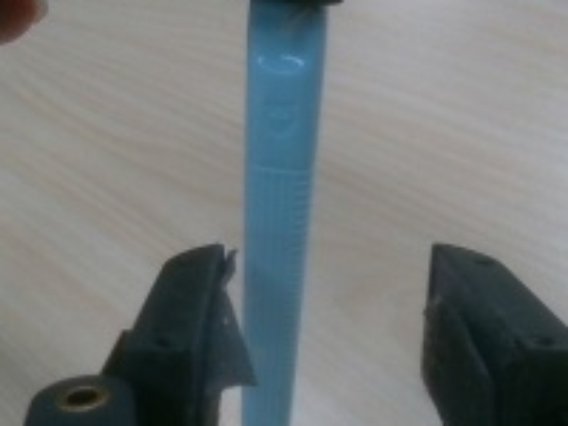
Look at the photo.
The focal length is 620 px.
From the viewpoint of this photo, the spot at pixel [282, 177] is 11cm away.
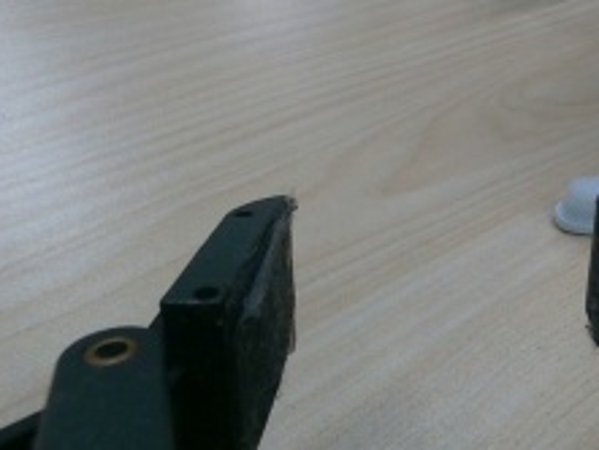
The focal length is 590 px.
From the viewpoint of this photo, the spot at pixel [123, 253] is 17cm away.
